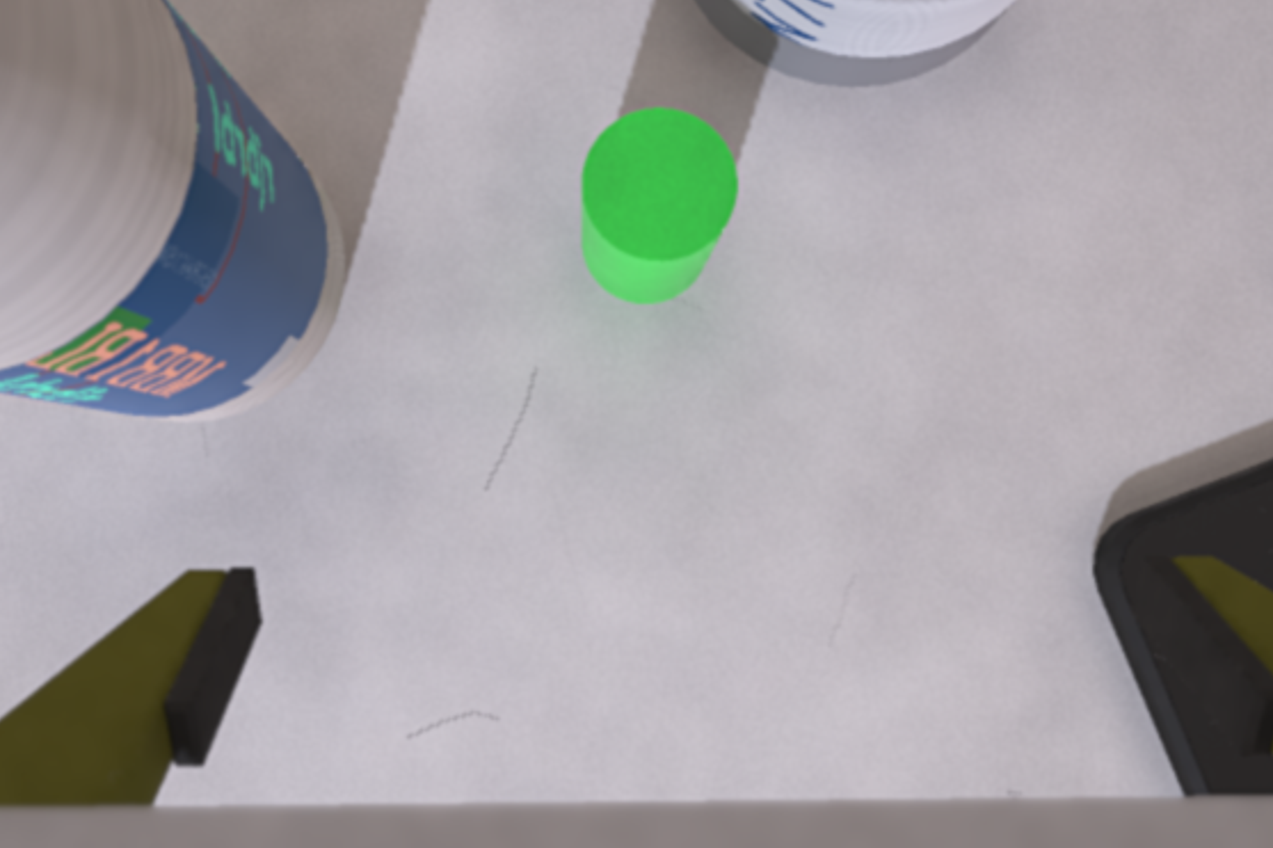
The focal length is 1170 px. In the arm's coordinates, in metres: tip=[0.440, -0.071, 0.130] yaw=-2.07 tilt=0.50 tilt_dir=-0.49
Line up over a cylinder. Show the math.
Cylinder: at (654, 204)
Spot straight below the gripper: (637, 539)
Error right in the picture ≈ 0.002 m
Error up in the picture ≈ 0.050 m
Picture right, in the arm's axes = (cos(yaw), sin(yaw)) = (cos(-2.07), sin(-2.07)) = (-0.479, -0.878)
Picture up, in the arm's axes = (-sin(yaw), cos(yaw)) = (0.878, -0.479)
Move = error right * picture right + error up * picture up = 0.002 * (-0.479, -0.878) + 0.050 * (0.878, -0.479) = (0.043, -0.026) m
Target = tip + move = (0.440, -0.071) + (0.043, -0.026) = (0.483, -0.097) m
Length of the move = sqrt(0.043^2 + (-0.026)^2) = 0.050 m
Lined up already (within 0.02 m)? 0.050 >= 0.02, so no
